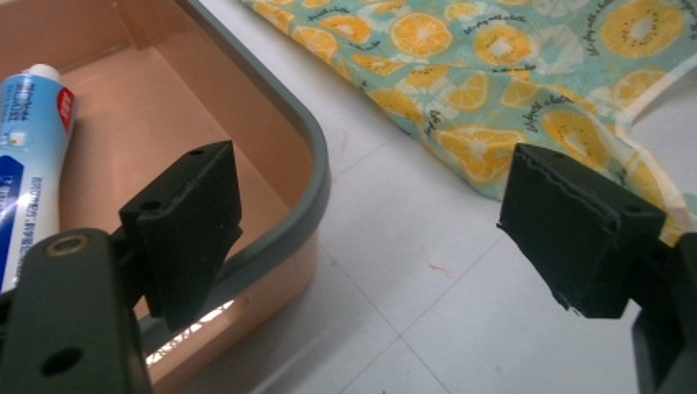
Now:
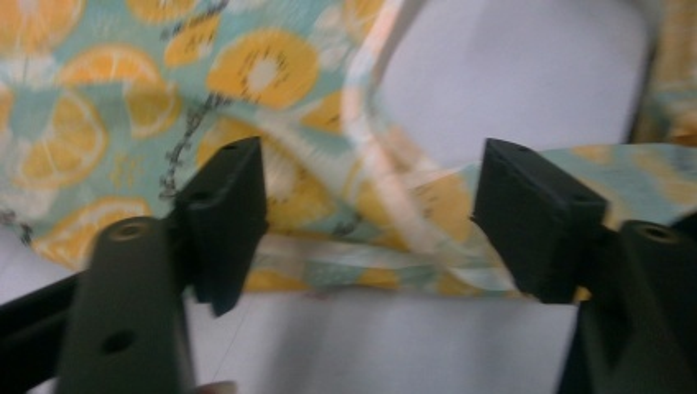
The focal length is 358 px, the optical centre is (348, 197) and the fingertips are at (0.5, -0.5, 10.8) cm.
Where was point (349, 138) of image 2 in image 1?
[626, 143]
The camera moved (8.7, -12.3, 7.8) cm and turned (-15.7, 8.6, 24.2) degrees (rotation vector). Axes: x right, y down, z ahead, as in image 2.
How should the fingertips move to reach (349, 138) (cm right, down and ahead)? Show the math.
Same point in image 1: (626, 143)
Lens distortion: small
With the camera's turn undone = (626, 143) rotated by (15.7, -8.6, -24.2) degrees = (510, -57)
Disparity in y = -57 − 138 = -195 px
Pixels from centre = -57 − 197 = -254 px
Depth = (focal length × move down − pixels from centre × move ahead) ÷ disparity = (358 × (-12.3) − (-254) × 7.8) ÷ (-195) = (-4403.4 − (-1981.2)) ÷ (-195) = -2422.2 ÷ (-195) = 12.4 cm
Right of the camera = (x − centre x) × depth ÷ focal length = (349 − 348) × 12.4 ÷ 358 = 0.0 cm
Down from the camera = (y − centre y) × depth ÷ focal length = (138 − 197) × 12.4 ÷ 358 = -2.0 cm
From the fingertips = (right, down, depth) − fingertips = (0.0, -2.0, 12.4) − (0.5, -0.5, 10.8) = (-0.5, -1.5, 1.6) cm
Would closing now pinch that exact spot? no
